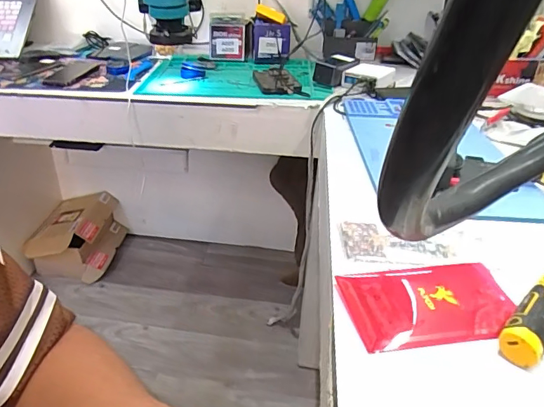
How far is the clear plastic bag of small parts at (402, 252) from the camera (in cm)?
49.4
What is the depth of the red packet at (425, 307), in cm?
42.8
